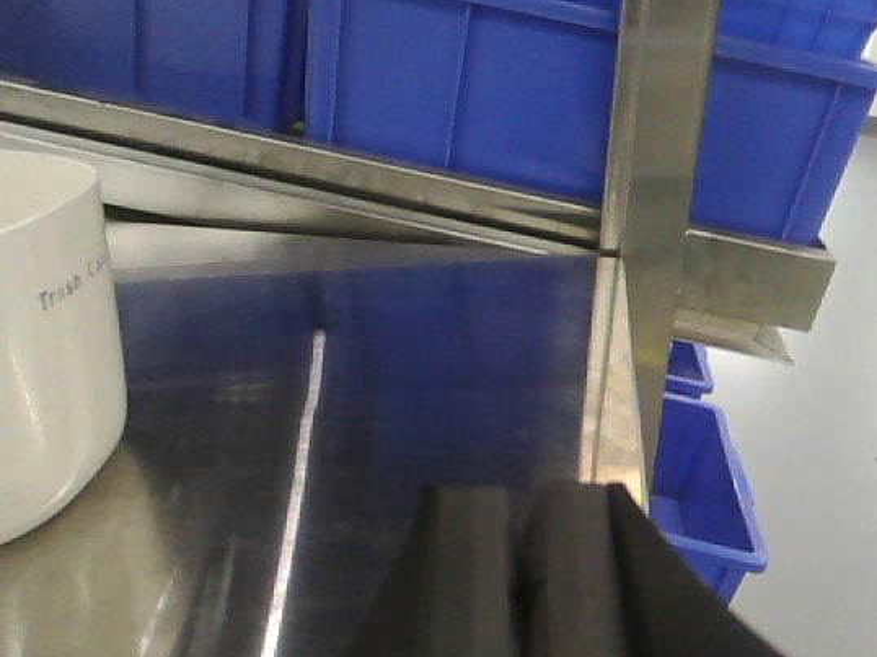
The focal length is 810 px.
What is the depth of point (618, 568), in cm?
9.5
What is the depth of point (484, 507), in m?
0.106
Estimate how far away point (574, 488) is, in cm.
11.1
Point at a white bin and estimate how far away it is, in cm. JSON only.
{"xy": [49, 367], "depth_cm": 29.0}
